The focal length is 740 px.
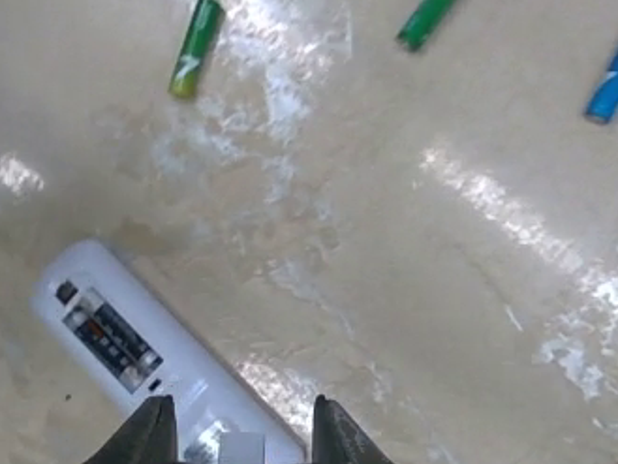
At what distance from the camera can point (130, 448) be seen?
0.11m

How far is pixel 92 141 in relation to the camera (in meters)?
0.34

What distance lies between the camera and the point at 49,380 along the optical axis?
33.4cm

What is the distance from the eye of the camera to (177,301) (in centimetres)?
32.7

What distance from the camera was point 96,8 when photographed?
33.8 cm

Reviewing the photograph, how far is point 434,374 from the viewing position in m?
0.31

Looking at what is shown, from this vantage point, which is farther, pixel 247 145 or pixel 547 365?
pixel 247 145

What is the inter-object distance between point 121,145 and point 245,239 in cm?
7.1

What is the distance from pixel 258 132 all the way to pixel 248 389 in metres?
0.11

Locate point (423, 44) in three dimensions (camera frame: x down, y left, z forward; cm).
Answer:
(-7.5, -4.6, 31.6)

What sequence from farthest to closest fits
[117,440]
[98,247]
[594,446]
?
[98,247] → [594,446] → [117,440]

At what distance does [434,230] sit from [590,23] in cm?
9.9

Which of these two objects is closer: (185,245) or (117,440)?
(117,440)

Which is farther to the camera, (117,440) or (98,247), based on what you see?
(98,247)

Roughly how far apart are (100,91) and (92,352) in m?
0.12

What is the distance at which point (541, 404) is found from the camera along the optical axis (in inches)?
11.92

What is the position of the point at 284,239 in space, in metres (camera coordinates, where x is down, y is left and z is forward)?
(0.004, 0.011, 0.321)

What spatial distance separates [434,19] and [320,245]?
0.329ft

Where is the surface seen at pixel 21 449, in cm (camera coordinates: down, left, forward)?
(10.4, 13.8, 33.5)

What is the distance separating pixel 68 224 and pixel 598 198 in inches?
8.94

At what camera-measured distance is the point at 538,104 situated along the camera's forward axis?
0.31 metres

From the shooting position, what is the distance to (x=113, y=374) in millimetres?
308

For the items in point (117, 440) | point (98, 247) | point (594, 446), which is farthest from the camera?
point (98, 247)
